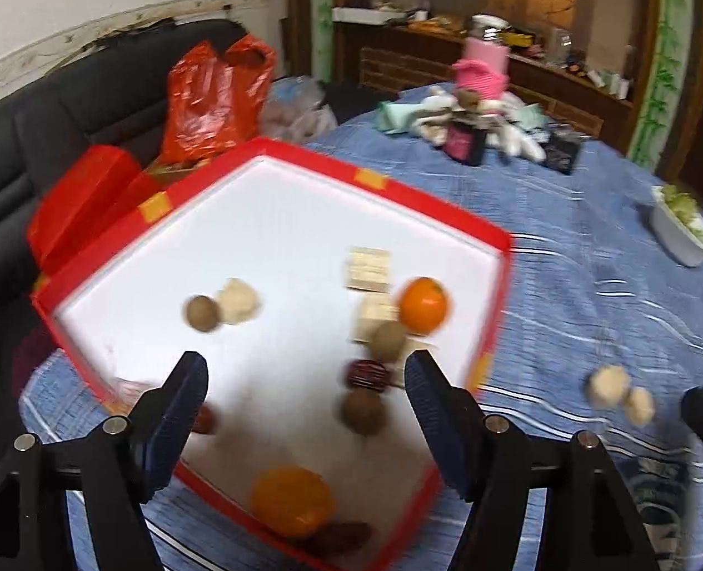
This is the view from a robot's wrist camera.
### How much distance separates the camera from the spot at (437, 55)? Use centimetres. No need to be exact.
Roughly 101 centimetres

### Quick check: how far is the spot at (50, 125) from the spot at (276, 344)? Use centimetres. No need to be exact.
Roughly 95 centimetres

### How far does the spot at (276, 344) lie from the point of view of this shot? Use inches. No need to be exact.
Roughly 8 inches

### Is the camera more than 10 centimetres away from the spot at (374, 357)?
Yes

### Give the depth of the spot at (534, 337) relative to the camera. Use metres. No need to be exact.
Roughly 0.22 metres

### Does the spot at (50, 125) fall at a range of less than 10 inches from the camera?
No

